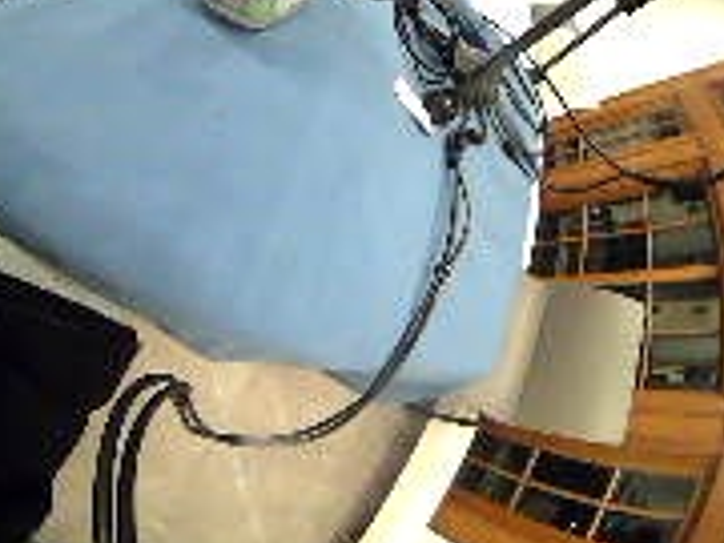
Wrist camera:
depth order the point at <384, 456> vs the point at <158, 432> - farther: The point at <384, 456>.
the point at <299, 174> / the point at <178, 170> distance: 2.9 in.
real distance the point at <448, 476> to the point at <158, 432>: 41.8 in.
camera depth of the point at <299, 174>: 7.2 in.
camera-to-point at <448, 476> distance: 42.6 in.
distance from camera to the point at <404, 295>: 9.4 in.
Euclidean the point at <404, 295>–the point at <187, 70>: 8.6 in.
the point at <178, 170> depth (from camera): 5.5 in.
